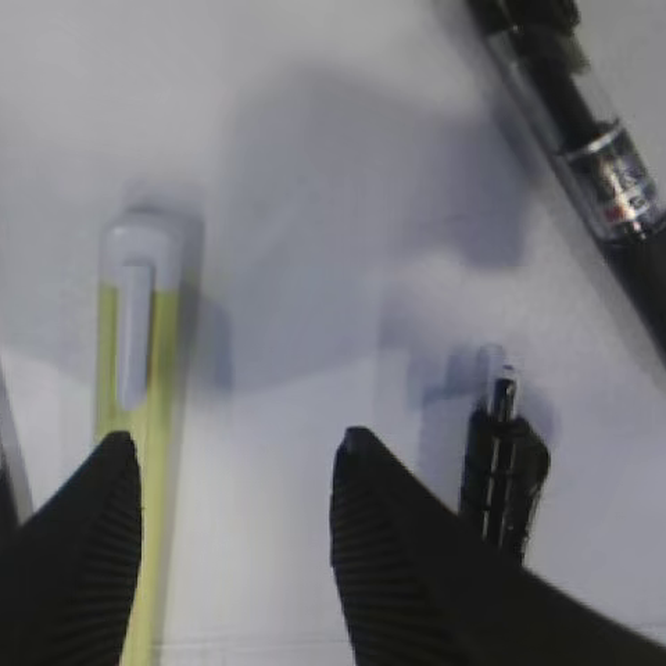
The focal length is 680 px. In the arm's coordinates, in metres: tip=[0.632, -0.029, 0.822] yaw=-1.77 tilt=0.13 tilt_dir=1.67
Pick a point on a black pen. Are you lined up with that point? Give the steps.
Black pen: pixel (607, 181)
Going straight down, the gripper lands at: (244, 375)
Offset right in the picture ~ 0.060 m
Offset up in the picture ~ 0.045 m
Picture right, in the arm's axes = (cos(yaw), sin(yaw)) = (cos(-1.77), sin(-1.77)) = (-0.198, -0.980)
Picture up, in the arm's axes = (-sin(yaw), cos(yaw)) = (0.980, -0.198)
Move = offset right * picture right + offset up * picture up = 0.060 * (-0.198, -0.980) + 0.045 * (0.980, -0.198) = (0.032, -0.068) m
New position = tip + move = (0.632, -0.029) + (0.032, -0.068) = (0.664, -0.097) m
Distance to move = sqrt(0.032**2 + (-0.068)**2) = 0.075 m
Lined up (within 0.02 m)? 0.075 >= 0.02, so no
